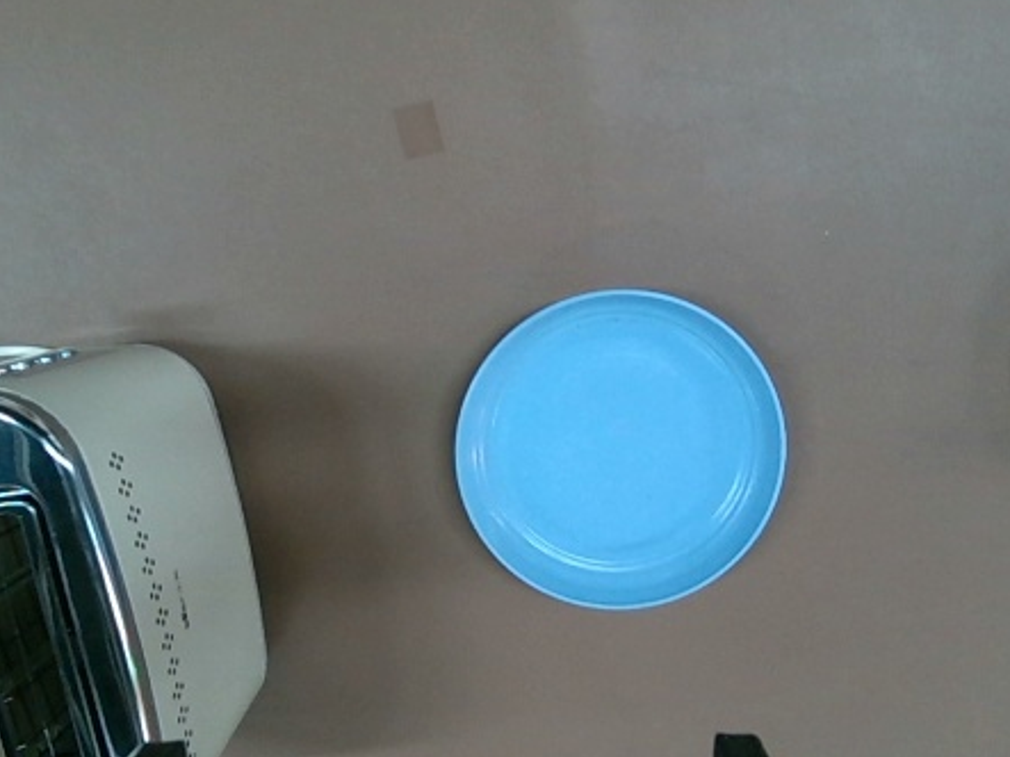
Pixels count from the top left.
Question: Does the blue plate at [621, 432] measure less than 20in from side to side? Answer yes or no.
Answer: yes

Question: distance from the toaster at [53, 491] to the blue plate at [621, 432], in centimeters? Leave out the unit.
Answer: 31

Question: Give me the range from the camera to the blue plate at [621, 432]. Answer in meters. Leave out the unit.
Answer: 0.54

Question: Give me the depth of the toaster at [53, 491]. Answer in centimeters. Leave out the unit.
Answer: 38

